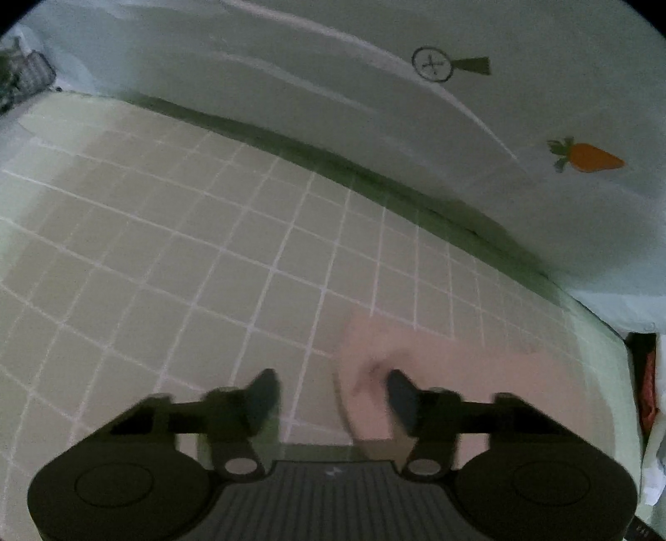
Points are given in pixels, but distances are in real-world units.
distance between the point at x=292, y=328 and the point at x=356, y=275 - 0.068 metres
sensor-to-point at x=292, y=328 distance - 0.185 metres
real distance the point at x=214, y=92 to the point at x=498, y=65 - 0.229 metres
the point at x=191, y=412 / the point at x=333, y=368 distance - 0.112 metres
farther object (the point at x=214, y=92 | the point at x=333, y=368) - the point at x=214, y=92
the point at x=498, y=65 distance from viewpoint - 0.132 metres
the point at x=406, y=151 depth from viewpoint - 0.225 metres
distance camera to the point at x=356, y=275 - 0.226 metres
